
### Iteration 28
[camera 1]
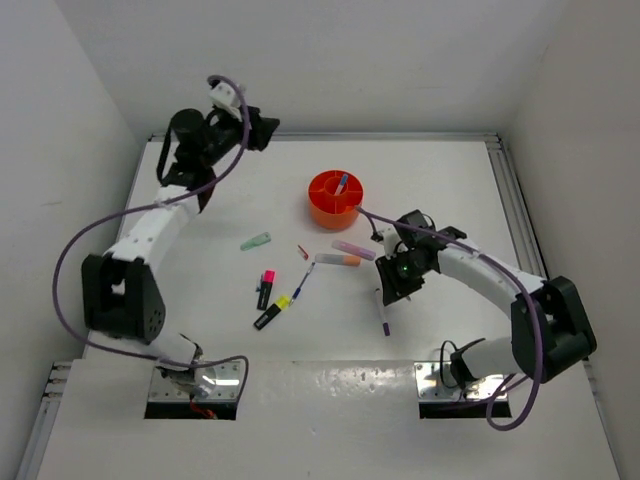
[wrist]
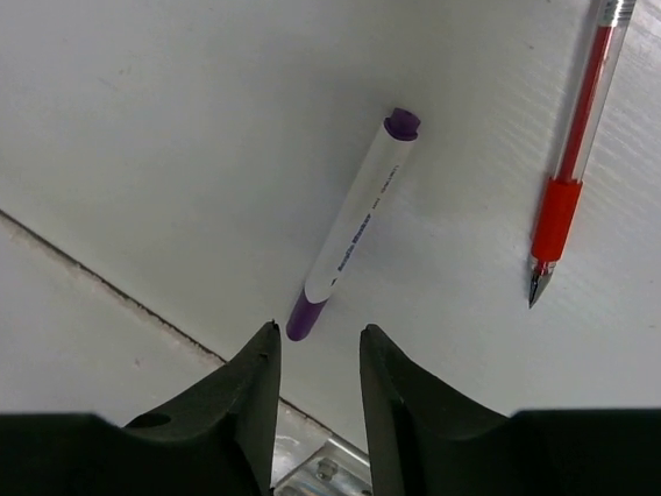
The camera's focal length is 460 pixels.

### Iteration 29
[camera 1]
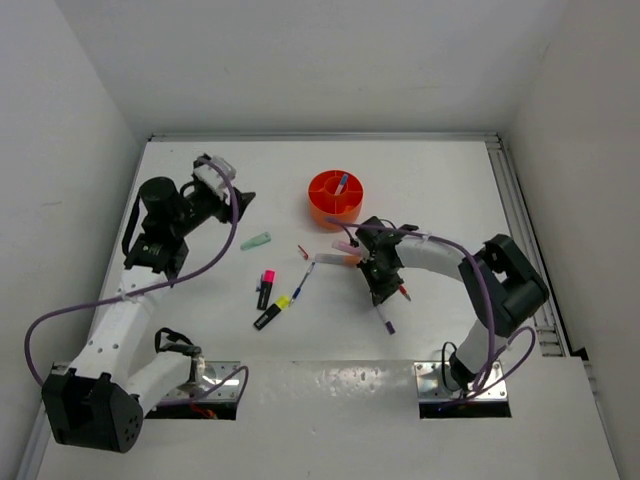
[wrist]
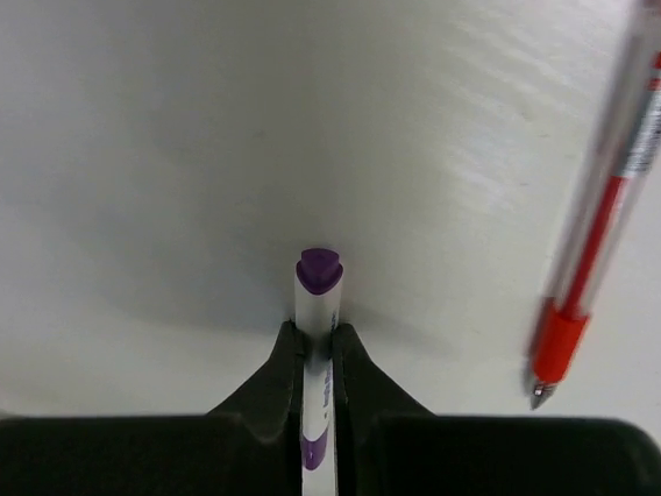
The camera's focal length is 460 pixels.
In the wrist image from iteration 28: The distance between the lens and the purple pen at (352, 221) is 0.190 meters.
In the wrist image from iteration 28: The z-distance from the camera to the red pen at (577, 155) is 0.147 meters.
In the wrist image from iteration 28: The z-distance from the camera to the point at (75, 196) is 0.235 meters.
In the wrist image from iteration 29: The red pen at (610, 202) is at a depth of 0.106 meters.
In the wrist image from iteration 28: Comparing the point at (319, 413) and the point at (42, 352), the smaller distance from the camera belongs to the point at (319, 413).
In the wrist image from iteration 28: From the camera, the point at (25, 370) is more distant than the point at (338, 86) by 0.183 meters.
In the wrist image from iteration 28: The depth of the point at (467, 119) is 0.155 meters.
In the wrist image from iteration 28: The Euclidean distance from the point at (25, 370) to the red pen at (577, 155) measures 0.394 meters.
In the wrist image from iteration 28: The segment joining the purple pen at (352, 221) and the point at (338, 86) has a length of 0.054 meters.
